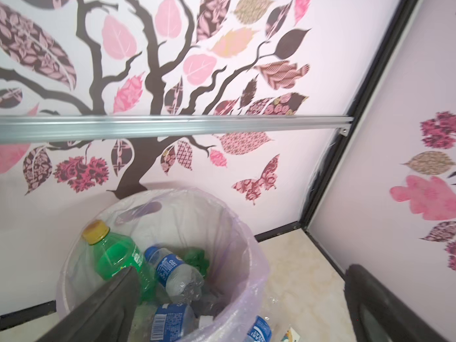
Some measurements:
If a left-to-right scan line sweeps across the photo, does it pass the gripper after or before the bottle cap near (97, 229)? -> after
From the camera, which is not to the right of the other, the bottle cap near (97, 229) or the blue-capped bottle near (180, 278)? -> the bottle cap
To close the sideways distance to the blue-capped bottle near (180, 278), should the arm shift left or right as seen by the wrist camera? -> left
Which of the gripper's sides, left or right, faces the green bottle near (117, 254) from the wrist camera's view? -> left
